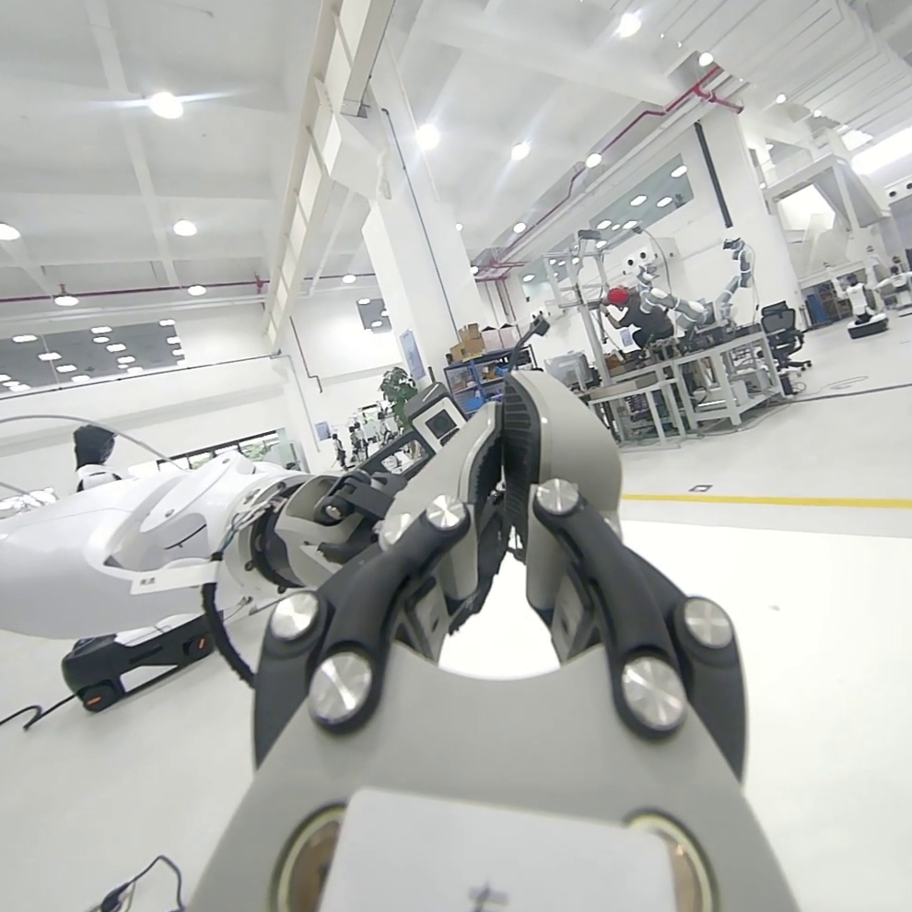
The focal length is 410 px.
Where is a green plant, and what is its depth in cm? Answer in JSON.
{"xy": [397, 388], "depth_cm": 594.3}
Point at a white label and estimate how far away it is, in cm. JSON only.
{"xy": [410, 854], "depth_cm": 4.6}
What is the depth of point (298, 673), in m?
0.06
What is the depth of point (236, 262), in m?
7.39
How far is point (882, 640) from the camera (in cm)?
35.1
